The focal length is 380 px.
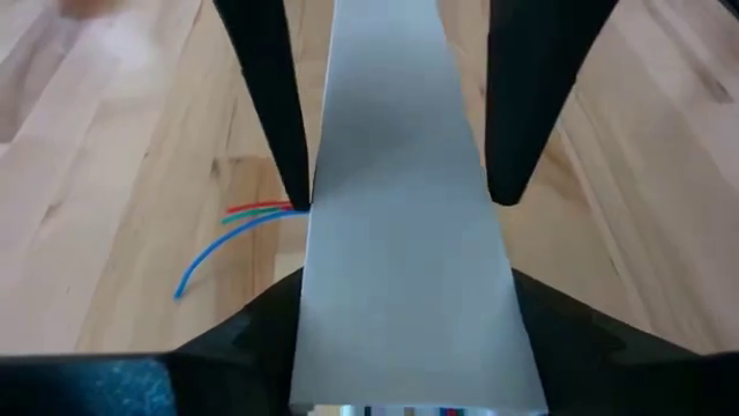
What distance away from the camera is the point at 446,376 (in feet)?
0.24

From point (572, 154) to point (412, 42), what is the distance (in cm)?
15.9

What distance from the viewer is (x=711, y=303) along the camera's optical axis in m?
0.21

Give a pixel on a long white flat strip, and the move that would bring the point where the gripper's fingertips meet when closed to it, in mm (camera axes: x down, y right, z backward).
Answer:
(397,231), offset (-14, -4, 13)

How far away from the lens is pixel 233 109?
0.918ft

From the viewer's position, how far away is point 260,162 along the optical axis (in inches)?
10.00

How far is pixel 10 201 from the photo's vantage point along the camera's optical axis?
236 mm

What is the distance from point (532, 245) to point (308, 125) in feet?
0.56

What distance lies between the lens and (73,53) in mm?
313

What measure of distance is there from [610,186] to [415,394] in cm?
23.6

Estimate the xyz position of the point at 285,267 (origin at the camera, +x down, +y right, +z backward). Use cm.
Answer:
(3.2, -5.0, -21.5)

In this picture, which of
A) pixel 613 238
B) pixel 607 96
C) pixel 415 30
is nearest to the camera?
pixel 415 30

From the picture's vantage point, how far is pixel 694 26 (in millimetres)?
326

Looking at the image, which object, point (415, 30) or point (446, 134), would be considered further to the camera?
point (415, 30)

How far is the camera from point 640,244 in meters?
0.23

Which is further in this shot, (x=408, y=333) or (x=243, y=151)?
(x=243, y=151)

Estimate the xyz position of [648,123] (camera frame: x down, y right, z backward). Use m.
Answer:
(-0.064, 0.200, -0.268)
